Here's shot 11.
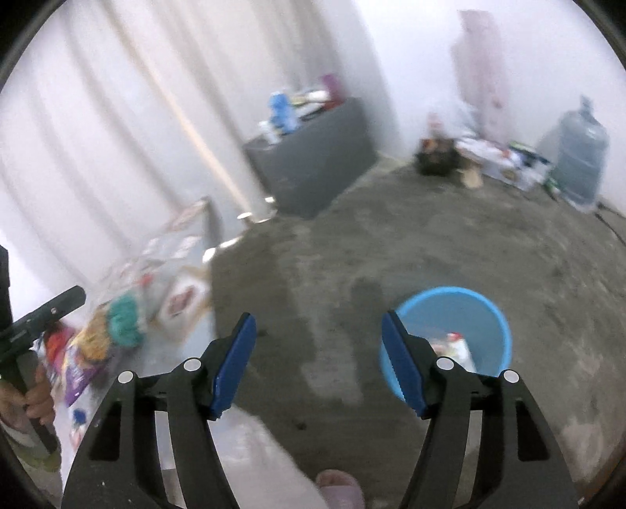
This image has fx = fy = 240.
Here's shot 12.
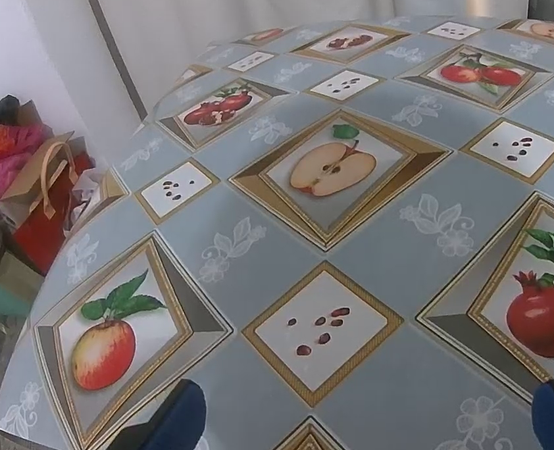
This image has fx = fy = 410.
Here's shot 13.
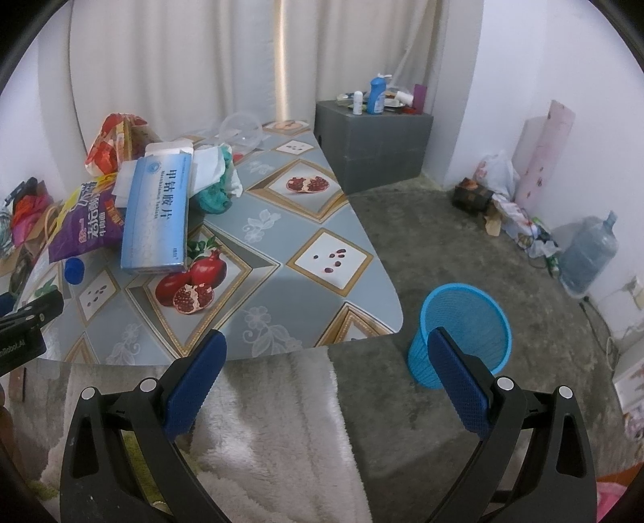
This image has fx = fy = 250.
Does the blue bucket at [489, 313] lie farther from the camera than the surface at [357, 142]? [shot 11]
no
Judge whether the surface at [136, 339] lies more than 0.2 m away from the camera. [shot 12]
yes
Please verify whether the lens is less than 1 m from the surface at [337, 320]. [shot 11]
yes
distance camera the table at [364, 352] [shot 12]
0.192 m
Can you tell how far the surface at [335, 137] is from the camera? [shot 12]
0.341 m
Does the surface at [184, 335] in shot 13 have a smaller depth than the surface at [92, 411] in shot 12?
yes
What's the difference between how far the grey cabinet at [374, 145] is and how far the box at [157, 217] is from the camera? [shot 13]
0.799 m
